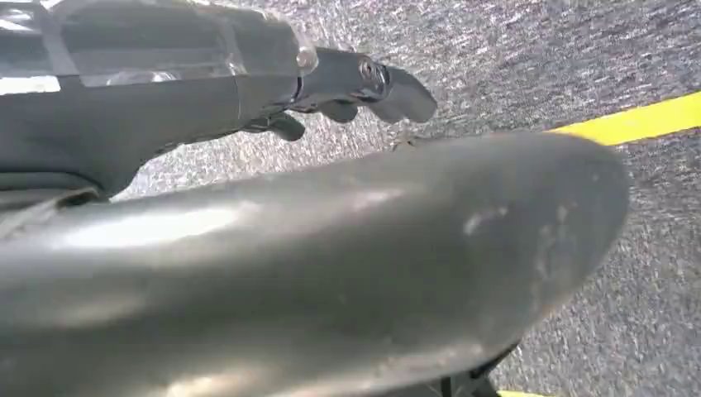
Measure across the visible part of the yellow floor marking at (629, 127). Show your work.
Physical size: about 4.1 cm
Edge pixels: (626, 111), (633, 140)
Size in the image = sqrt((633 - 626)^2 + (140 - 111)^2) = 30 px
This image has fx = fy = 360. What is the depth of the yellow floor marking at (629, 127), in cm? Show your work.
Depth = focal length * physical size / size in the image = 360 * 4.1 / 30 = 49.2 cm
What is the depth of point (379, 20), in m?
0.569
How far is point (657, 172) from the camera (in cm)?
47.7
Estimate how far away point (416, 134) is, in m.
0.604
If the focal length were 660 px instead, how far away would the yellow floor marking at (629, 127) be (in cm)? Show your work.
Depth = focal length * physical size / size in the image = 660 * 4.1 / 30 = 90.2 cm
